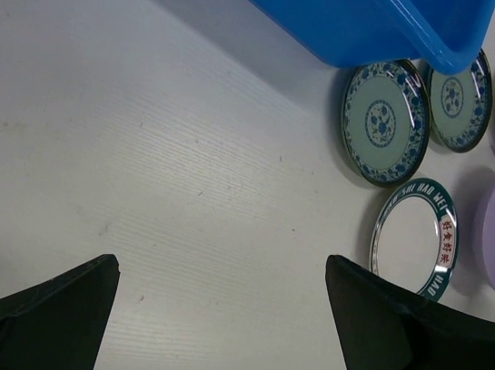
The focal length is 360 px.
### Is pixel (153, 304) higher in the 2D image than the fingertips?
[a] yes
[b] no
b

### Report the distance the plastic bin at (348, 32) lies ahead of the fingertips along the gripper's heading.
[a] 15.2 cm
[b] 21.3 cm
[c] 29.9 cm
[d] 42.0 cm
b

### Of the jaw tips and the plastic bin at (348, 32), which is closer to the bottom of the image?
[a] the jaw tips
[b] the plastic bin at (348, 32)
a

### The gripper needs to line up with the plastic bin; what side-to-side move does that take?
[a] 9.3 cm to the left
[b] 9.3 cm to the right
b

